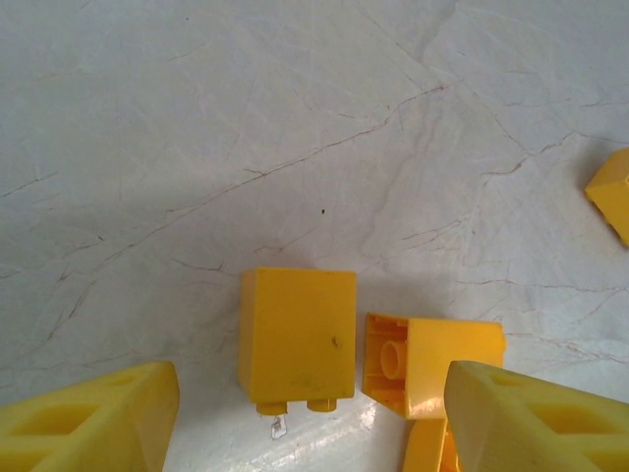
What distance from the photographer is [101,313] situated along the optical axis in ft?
0.413

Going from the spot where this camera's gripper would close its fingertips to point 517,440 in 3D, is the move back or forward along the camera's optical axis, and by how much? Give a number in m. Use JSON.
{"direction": "back", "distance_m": 0.030}

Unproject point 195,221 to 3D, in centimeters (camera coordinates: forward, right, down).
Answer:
(13.8, -4.1, -0.6)

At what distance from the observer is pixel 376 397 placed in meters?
0.140

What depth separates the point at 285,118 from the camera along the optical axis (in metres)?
0.153

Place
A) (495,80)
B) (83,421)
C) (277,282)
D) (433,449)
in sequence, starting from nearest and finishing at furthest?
1. (83,421)
2. (277,282)
3. (433,449)
4. (495,80)

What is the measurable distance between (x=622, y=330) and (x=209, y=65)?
235mm

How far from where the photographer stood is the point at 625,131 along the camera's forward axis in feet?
0.704

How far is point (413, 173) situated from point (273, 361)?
0.103m

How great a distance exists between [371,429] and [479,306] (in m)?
0.071

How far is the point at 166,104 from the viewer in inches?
5.51

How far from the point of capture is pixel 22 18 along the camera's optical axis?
129 millimetres

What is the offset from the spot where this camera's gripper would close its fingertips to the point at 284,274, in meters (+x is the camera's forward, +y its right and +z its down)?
(0.021, -0.008, -0.024)

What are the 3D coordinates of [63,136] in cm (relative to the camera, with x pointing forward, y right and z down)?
(12.9, -8.3, -3.4)

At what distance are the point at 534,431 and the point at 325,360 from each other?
0.206 feet

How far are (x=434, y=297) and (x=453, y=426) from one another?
8.0 cm

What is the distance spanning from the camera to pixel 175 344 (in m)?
0.132

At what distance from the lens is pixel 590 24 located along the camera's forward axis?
0.708 ft

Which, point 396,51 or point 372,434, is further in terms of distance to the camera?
point 396,51

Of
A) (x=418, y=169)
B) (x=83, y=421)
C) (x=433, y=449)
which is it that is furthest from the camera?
(x=418, y=169)

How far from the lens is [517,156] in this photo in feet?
0.617

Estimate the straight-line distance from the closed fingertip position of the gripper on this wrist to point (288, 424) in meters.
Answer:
0.058

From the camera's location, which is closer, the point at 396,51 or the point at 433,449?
the point at 433,449

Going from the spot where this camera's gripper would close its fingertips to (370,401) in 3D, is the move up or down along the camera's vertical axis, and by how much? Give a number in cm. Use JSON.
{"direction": "down", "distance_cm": 2.9}

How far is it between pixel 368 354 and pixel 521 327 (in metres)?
0.080

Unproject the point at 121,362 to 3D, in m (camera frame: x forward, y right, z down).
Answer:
(0.126, -0.062, 0.041)

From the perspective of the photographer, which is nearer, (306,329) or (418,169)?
(306,329)
